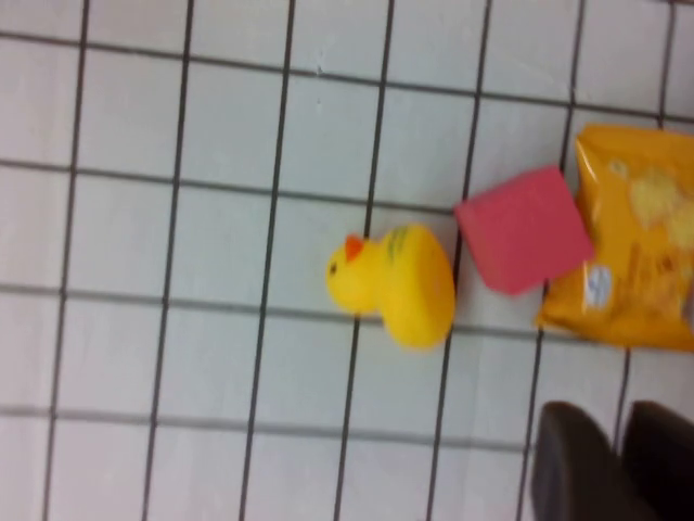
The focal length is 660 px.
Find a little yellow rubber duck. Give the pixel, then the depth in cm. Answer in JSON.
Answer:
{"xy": [393, 284], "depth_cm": 23.7}

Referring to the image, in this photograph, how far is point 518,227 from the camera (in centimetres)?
24.6

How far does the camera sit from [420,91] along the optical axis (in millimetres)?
270

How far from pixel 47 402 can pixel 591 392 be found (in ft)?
0.751

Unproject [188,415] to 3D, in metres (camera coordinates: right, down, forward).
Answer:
(-0.065, 0.058, 0.274)

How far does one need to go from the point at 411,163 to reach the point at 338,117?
3.5cm

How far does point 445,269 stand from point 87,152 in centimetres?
14.7

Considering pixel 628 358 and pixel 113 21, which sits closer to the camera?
pixel 113 21

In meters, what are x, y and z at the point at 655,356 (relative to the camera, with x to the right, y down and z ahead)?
(0.136, 0.036, 0.291)

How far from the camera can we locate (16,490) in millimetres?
270

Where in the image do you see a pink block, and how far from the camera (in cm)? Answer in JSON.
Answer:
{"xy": [523, 228], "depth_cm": 24.6}

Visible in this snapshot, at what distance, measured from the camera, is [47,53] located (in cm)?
25.6

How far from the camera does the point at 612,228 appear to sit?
0.845 feet

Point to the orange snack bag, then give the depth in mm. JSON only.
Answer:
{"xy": [634, 240], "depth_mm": 258}

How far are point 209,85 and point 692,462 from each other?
0.222 meters

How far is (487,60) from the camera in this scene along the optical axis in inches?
10.72

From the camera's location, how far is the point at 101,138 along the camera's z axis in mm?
261

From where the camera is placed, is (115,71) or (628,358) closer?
(115,71)

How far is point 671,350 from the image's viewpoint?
0.949 ft
